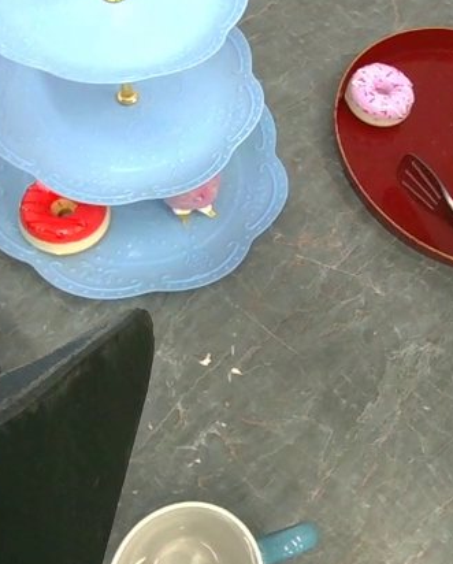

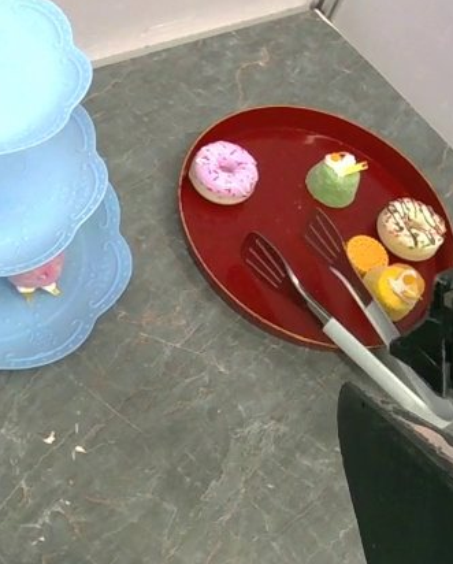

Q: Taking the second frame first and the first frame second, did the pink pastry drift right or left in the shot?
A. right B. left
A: A
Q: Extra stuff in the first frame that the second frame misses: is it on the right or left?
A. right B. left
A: B
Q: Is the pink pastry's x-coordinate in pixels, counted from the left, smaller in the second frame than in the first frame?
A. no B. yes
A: B
